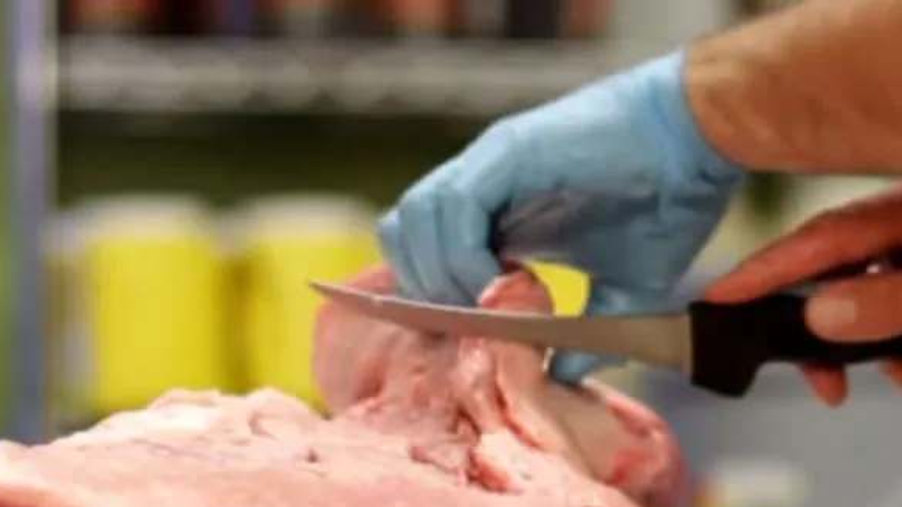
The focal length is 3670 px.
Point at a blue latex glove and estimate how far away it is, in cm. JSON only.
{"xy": [572, 199], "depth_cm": 152.1}
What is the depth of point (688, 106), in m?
1.51
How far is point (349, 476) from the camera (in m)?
1.33
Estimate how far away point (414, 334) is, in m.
1.47
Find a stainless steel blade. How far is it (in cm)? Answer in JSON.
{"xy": [535, 326], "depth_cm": 143.4}
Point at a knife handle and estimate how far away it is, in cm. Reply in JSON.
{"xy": [792, 341], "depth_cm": 147.8}
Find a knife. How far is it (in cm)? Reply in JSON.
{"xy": [670, 338], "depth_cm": 144.4}
